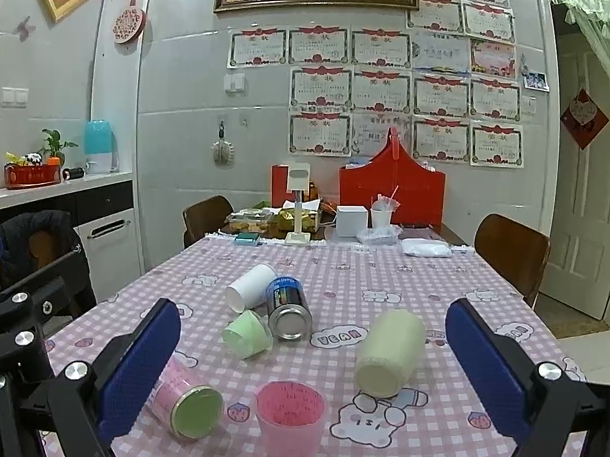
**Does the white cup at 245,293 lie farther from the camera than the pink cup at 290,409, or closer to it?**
Farther

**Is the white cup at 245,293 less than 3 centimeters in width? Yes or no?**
No

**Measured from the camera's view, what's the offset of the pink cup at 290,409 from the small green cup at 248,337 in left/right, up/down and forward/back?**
Right 6.1 centimeters, down 3.5 centimeters, back 11.7 centimeters

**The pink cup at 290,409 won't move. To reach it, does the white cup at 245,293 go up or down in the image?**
Down

